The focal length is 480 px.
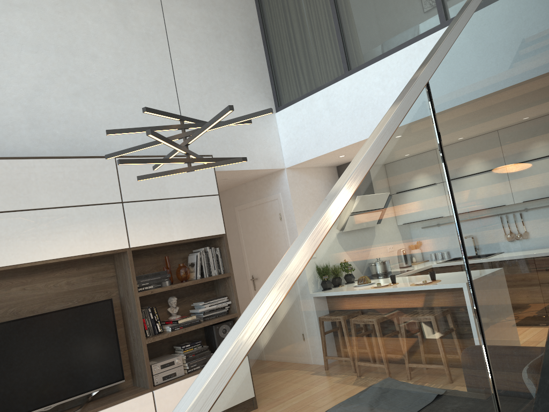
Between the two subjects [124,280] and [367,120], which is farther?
[367,120]

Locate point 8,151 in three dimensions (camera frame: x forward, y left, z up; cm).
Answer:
(383, 215, 44)

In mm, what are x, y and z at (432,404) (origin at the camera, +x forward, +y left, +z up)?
(788, -263, -329)

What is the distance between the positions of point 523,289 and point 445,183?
0.36m

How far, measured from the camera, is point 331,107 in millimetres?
5236

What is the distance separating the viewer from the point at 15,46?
13.2ft

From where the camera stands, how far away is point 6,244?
11.1 feet

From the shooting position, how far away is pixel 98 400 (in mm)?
3834

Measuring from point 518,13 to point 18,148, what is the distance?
12.3 ft

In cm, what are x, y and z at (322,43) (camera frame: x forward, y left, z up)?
(532, -54, 182)

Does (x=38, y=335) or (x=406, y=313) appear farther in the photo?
(x=38, y=335)

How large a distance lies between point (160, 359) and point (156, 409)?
0.43 m

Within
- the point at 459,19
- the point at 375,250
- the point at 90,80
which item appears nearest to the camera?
the point at 375,250

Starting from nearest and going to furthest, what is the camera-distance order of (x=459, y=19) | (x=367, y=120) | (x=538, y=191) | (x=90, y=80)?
(x=459, y=19) → (x=538, y=191) → (x=90, y=80) → (x=367, y=120)

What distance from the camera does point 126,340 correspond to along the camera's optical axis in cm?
415

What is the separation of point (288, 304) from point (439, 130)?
557mm

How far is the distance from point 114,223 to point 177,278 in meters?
0.94

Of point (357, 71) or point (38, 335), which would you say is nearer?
point (38, 335)

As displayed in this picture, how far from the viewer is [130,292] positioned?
158 inches

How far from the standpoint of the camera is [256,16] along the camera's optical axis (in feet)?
19.7

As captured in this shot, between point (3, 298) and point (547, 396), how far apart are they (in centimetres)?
369

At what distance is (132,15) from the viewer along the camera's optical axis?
4.83 metres

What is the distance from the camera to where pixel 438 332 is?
84cm
